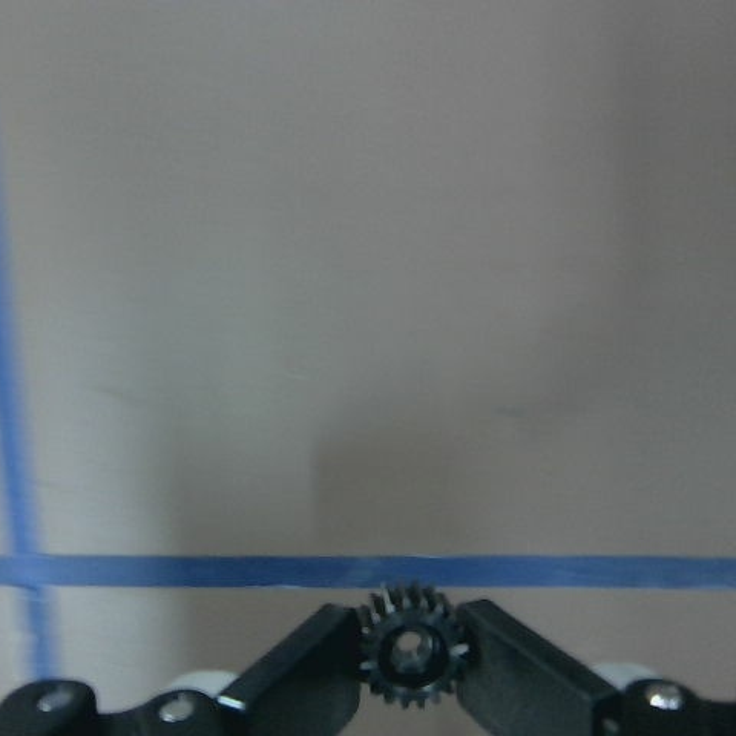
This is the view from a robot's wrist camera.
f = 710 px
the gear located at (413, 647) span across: 0.7 inches.
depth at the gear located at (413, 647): 5.2 inches.
